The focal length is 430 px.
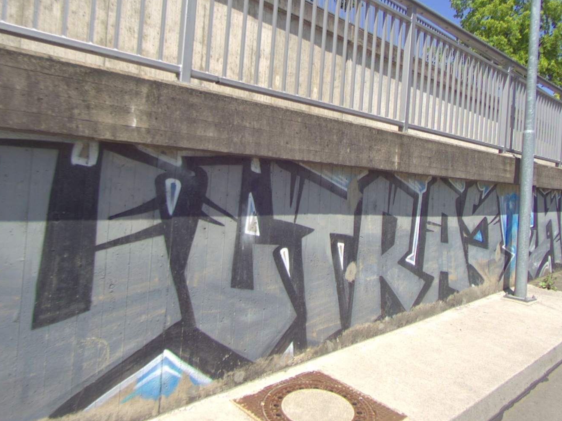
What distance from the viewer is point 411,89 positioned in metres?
4.20

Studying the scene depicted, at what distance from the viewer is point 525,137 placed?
625cm

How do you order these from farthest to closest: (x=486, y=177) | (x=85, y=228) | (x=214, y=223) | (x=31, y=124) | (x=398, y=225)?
1. (x=486, y=177)
2. (x=398, y=225)
3. (x=214, y=223)
4. (x=85, y=228)
5. (x=31, y=124)

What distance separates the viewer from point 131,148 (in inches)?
89.7

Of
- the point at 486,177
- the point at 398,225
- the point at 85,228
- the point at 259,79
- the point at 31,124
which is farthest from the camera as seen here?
the point at 486,177

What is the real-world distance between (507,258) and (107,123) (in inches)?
216

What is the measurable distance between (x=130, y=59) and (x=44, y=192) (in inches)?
33.2

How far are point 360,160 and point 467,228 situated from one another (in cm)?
226

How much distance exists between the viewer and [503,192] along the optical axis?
569 cm

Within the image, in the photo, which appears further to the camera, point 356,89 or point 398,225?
point 398,225

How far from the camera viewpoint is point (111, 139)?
211 centimetres

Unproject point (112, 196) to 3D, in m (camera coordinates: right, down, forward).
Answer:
(-0.90, -0.07, 2.23)

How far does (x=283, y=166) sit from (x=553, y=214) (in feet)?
19.4

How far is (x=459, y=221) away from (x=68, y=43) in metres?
4.27

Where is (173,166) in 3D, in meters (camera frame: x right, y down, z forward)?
(-0.63, -0.25, 2.47)

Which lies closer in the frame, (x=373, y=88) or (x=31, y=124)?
(x=31, y=124)

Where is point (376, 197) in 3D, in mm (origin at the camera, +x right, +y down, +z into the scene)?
(846, -112, 3822)

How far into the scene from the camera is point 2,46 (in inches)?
68.5

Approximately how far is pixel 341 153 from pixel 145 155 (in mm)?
1556

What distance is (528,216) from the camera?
6.30m

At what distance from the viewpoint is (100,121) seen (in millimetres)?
2052

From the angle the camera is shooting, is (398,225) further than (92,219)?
Yes

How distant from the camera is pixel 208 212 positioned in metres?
2.64
